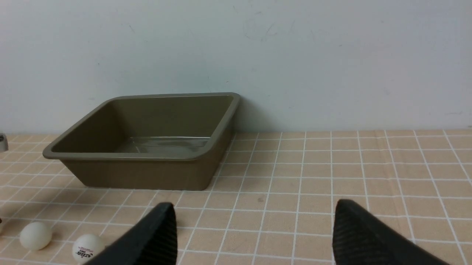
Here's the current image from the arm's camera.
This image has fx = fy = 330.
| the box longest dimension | 32.5 centimeters |
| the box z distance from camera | 55.2 centimeters |
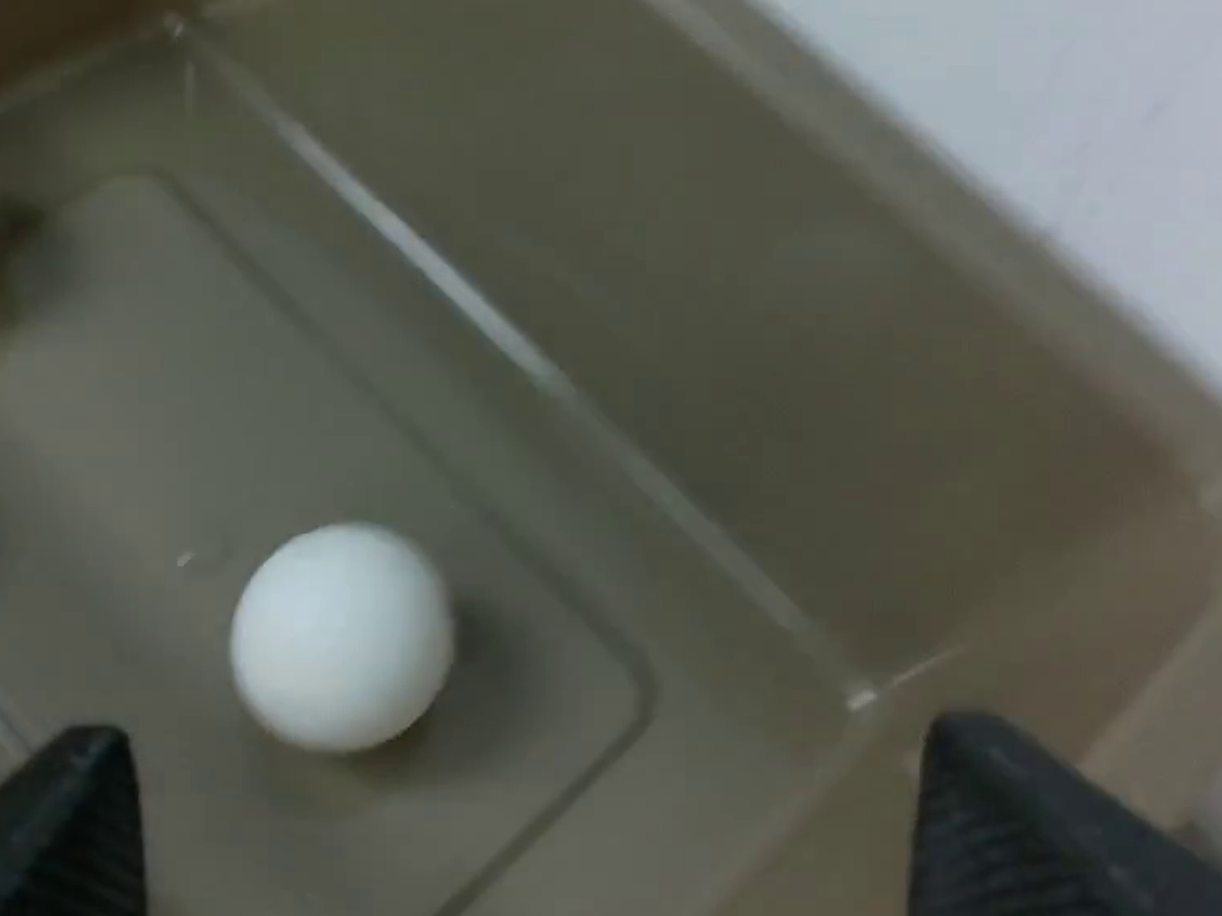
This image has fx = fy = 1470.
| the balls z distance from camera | 26.4 centimeters |
